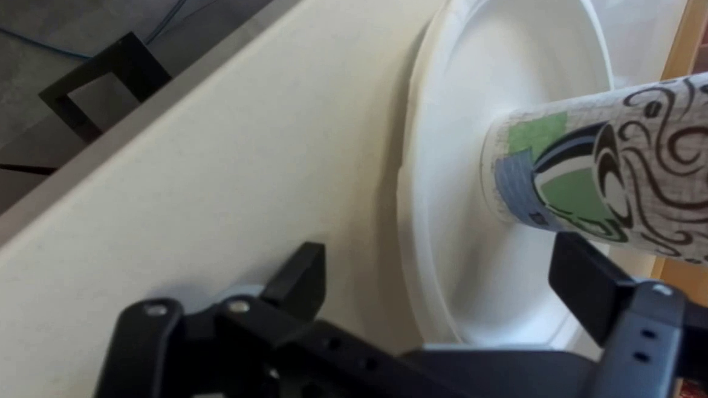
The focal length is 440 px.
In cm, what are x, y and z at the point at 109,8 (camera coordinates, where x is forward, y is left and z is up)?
(88.3, 49.2, 38.4)

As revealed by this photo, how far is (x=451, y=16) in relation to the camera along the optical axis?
0.543ft

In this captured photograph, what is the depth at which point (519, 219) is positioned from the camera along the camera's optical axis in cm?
22.5

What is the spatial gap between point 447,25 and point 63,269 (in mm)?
144

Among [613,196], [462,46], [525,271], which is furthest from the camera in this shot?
[525,271]

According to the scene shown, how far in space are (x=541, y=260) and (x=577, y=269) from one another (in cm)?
13.6

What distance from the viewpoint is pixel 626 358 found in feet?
0.273

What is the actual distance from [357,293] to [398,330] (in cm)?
3.1

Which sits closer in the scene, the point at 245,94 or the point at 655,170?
the point at 245,94

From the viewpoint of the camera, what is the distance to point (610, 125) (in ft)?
0.580

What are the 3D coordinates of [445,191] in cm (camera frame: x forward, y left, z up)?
(20.3, -4.2, 0.3)

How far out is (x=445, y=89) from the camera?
0.197 meters

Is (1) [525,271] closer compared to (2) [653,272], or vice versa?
(1) [525,271]

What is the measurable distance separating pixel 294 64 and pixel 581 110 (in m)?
0.126

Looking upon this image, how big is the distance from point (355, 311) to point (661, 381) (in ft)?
0.355

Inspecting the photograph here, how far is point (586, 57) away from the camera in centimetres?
27.2

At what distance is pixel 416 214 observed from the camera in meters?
0.161

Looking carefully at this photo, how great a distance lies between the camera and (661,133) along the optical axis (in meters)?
0.161

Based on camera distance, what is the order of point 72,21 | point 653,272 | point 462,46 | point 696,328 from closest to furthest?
point 696,328
point 462,46
point 653,272
point 72,21

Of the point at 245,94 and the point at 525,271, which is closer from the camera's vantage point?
the point at 245,94

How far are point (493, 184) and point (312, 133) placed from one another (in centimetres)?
10.9

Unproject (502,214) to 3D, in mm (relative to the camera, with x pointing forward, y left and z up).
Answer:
(229, -76, -8)

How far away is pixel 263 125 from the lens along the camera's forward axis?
13.9cm
